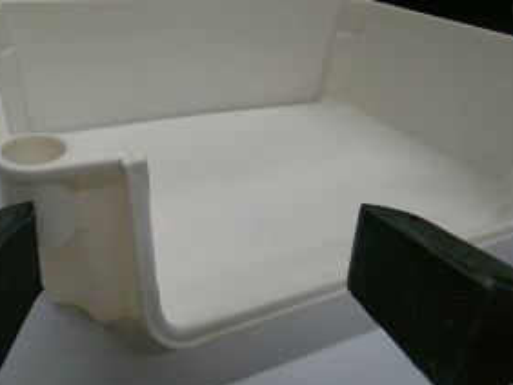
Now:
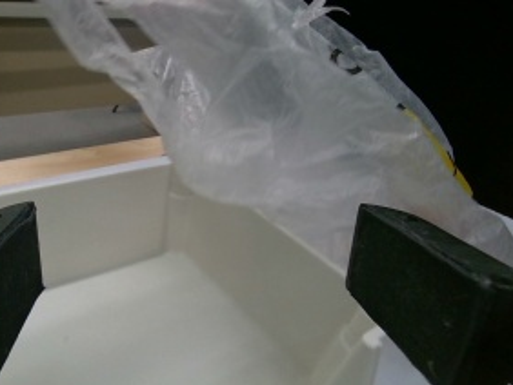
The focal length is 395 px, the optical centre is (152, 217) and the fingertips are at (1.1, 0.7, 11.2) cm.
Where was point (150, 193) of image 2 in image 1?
[311, 30]
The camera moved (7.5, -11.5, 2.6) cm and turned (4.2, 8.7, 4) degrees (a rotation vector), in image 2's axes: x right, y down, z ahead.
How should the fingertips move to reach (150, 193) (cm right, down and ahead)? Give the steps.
Match in image 1: (311, 30)
Lens distortion: small
With the camera's turn undone = (311, 30) rotated by (-4.2, -8.7, -4) degrees = (230, 64)
Parallax in y = 64 − 193 = -129 px
Pixels from centre = 64 − 217 = -153 px
Depth = (focal length × move down − pixels from centre × move ahead) / parallax = (395 × (-11.5) − (-153) × 2.6) / (-129) = (-4542.5 − (-397.8)) / (-129) = -4144.7 / (-129) = 32.1 cm
Right of the camera = (x − centre x) × depth / focal length = (150 − 152) × 32.1 / 395 = -0.2 cm
Down from the camera = (y − centre y) × depth / focal length = (193 − 217) × 32.1 / 395 = -2.0 cm
Offset = (right, down, depth) − fingertips = (-0.2, -2.0, 32.1) − (1.1, 0.7, 11.2) = (-1.3, -2.7, 20.9) cm
Would closing now pinch that exact spot? no
